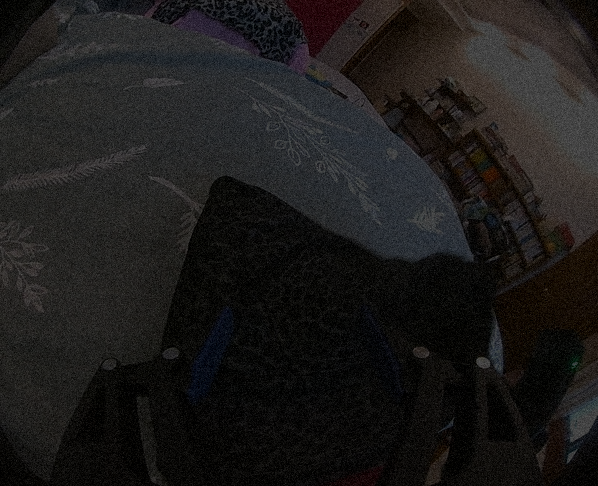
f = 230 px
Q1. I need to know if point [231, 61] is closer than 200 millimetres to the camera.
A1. No

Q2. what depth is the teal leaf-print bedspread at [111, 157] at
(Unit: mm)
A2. Relative to the camera, the teal leaf-print bedspread at [111, 157] sits at a depth of 160 millimetres.

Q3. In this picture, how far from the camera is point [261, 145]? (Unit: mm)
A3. Looking through the camera, point [261, 145] is about 304 millimetres away.

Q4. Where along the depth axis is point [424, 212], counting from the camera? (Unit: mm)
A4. The picture puts point [424, 212] at a depth of 563 millimetres.

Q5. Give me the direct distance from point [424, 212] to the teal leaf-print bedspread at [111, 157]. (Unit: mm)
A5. The 3D distance between point [424, 212] and the teal leaf-print bedspread at [111, 157] comes to 673 millimetres.

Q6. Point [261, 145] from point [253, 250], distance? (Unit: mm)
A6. The real-world distance between point [261, 145] and point [253, 250] is approximately 210 millimetres.

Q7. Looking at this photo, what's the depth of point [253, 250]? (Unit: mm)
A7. In this image, the depth of point [253, 250] is roughly 156 millimetres.

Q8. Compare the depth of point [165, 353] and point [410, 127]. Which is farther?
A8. Comparing point [165, 353] with point [410, 127], the object at greater depth is point [410, 127].

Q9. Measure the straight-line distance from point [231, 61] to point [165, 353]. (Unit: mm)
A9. The distance separating point [231, 61] and point [165, 353] is roughly 537 millimetres.

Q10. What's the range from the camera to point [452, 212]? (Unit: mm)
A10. Along the camera's viewing axis, point [452, 212] is 737 millimetres out.

